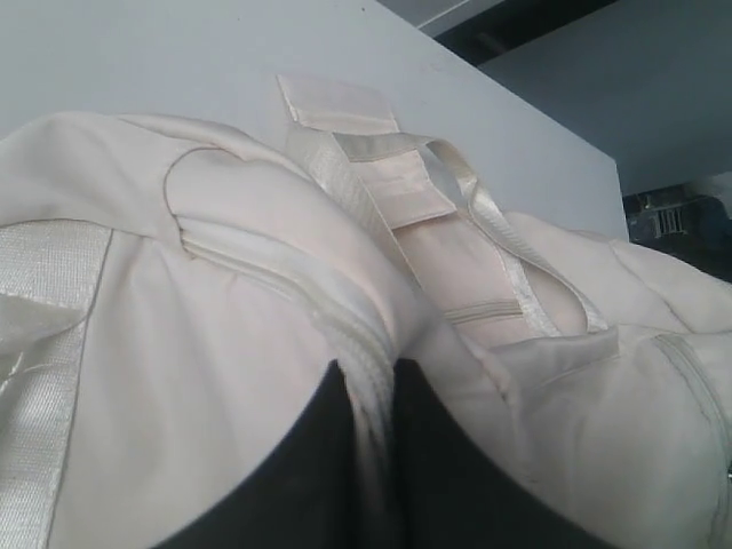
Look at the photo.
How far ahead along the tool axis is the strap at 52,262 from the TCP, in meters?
0.105
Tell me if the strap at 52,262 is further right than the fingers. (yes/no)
no
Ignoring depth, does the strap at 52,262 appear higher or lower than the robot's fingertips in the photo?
higher
